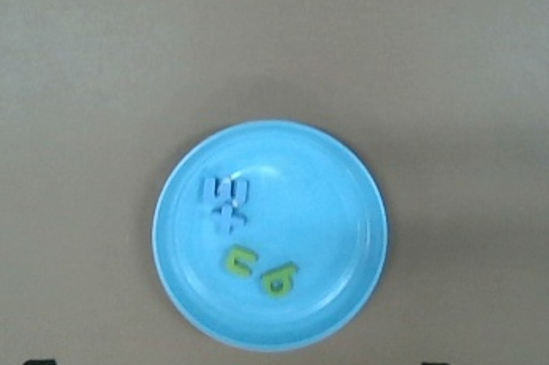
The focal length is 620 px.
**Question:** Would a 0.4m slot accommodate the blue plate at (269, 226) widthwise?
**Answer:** Yep

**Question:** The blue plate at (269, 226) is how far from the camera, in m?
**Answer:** 0.543m

